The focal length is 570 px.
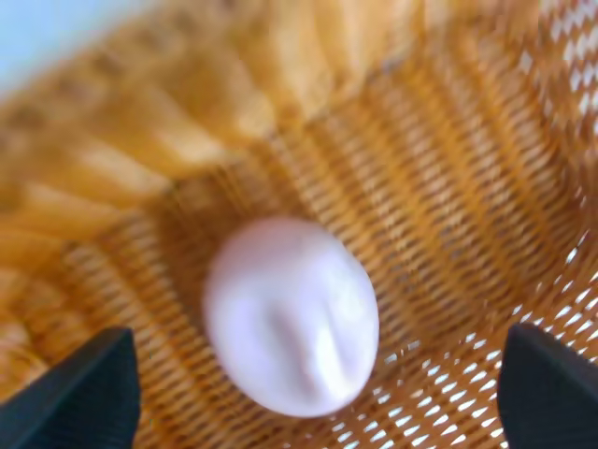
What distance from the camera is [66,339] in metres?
0.24

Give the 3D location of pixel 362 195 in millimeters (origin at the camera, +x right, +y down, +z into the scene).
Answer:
(28, -11, 249)

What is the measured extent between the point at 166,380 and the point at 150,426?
0.071 ft

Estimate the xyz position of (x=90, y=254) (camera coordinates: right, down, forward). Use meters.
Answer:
(-0.086, 0.014, 0.236)

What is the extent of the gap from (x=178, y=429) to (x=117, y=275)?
75 millimetres

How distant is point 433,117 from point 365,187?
1.66 inches

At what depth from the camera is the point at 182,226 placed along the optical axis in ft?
0.79

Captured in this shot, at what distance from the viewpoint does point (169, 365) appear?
0.25 metres

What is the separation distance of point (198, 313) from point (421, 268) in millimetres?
102

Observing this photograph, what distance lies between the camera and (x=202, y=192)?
239 mm

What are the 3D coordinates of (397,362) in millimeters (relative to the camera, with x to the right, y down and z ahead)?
(46, 65, 264)

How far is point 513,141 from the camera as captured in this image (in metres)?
0.26

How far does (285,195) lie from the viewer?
0.801 ft

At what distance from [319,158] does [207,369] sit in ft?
0.34

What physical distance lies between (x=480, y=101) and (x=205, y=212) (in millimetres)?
129

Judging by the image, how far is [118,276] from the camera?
0.24 meters

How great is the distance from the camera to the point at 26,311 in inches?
9.27

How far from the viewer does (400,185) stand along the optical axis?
0.25m
